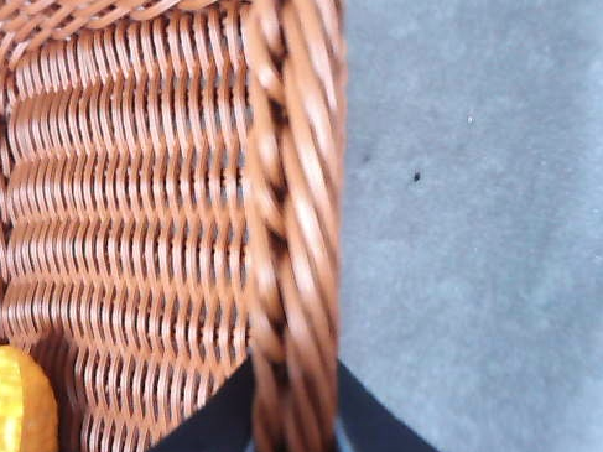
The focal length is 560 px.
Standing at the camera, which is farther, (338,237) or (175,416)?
(175,416)

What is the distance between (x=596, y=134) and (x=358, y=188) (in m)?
0.099

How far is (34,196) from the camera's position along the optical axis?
0.229m

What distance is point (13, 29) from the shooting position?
0.748 feet

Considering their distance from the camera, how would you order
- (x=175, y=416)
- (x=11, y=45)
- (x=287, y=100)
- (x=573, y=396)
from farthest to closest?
(x=11, y=45)
(x=573, y=396)
(x=175, y=416)
(x=287, y=100)

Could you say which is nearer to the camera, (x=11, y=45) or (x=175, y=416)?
(x=175, y=416)

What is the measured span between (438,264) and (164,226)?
0.381ft

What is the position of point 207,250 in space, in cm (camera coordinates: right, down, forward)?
(-3.1, 0.8, 18.6)

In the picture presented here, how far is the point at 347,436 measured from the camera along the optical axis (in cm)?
8.6

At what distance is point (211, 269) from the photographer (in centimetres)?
18.5

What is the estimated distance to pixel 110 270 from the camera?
206 mm

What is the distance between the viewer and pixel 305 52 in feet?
0.295

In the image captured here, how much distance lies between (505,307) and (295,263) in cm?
16.5

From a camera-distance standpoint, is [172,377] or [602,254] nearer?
[172,377]

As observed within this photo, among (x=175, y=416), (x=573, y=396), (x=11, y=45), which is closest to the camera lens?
(x=175, y=416)

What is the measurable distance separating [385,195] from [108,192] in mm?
117

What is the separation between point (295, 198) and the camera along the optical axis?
0.090m

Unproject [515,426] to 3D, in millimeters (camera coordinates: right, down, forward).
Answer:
(84, 79, 219)

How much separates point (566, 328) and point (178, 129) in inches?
6.57

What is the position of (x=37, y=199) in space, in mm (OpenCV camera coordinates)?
(-107, -11, 228)

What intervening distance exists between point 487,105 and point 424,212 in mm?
54

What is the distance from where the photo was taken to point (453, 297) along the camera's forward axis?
0.234 m

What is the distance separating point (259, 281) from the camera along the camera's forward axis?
0.091 meters
